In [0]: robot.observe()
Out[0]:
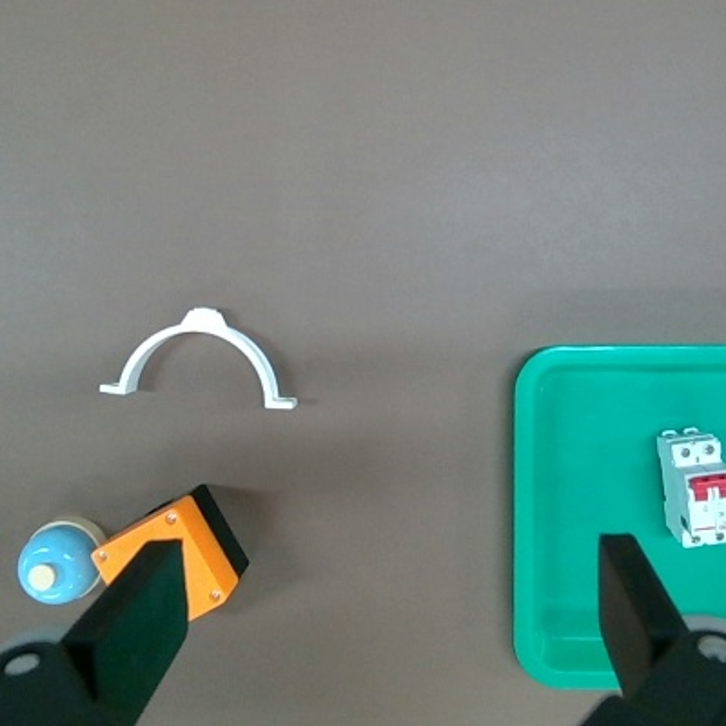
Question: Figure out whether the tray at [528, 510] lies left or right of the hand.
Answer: right

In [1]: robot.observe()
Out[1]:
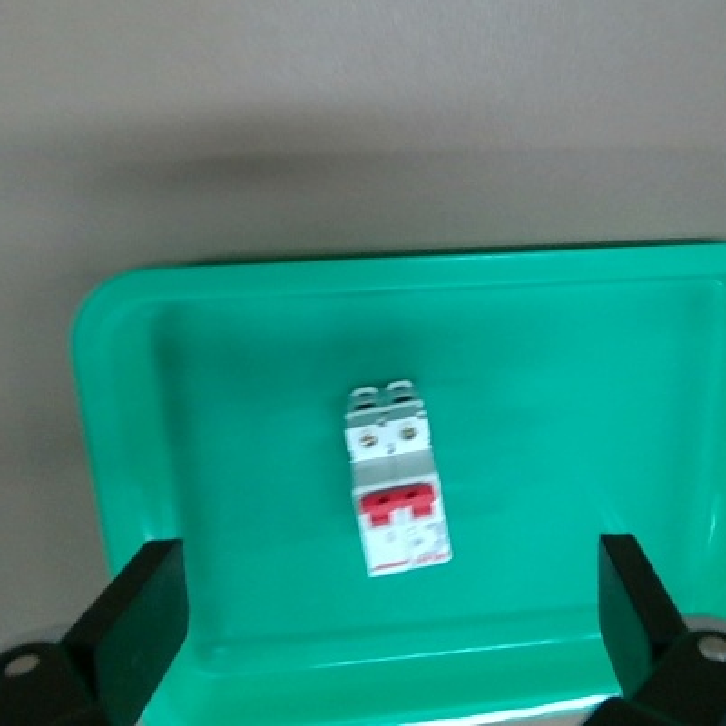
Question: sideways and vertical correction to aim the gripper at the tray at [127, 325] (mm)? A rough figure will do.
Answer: 122 millimeters to the left, 29 millimeters up

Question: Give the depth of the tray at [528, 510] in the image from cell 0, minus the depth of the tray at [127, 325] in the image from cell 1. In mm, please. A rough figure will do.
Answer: 223 millimeters

